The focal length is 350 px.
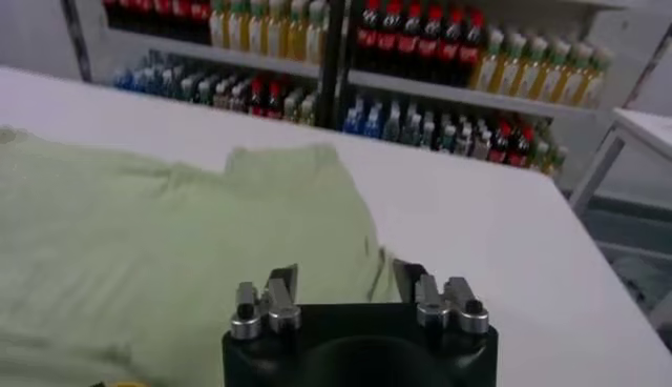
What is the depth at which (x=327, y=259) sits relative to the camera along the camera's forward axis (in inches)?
14.40

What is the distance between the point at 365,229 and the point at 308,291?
0.368 ft

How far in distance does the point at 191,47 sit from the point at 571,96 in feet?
4.499

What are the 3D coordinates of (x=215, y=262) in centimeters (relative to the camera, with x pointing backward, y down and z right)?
(-34.7, 6.4, -12.4)

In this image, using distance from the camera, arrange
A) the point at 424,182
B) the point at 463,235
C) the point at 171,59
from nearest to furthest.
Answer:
the point at 463,235
the point at 424,182
the point at 171,59

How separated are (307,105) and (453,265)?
1.100 m

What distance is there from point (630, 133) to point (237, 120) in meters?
1.050

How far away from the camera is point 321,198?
0.453m

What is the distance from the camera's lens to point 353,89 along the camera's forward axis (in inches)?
56.77

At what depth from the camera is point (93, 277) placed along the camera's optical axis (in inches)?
12.43

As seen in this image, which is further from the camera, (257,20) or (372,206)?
(257,20)

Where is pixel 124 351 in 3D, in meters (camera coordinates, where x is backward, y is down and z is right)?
(-0.263, 0.117, -0.164)

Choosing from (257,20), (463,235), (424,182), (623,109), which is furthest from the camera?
(257,20)

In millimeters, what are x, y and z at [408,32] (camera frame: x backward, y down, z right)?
(-1186, -566, 236)

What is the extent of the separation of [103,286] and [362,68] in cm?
113.1

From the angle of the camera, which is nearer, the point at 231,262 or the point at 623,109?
the point at 231,262

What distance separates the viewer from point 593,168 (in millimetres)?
1109

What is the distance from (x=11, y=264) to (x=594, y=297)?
58.1 centimetres

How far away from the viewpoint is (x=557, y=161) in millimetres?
1283

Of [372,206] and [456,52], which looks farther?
[456,52]

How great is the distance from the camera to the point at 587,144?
1377mm

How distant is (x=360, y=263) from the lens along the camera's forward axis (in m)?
0.365

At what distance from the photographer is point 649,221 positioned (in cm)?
204.7
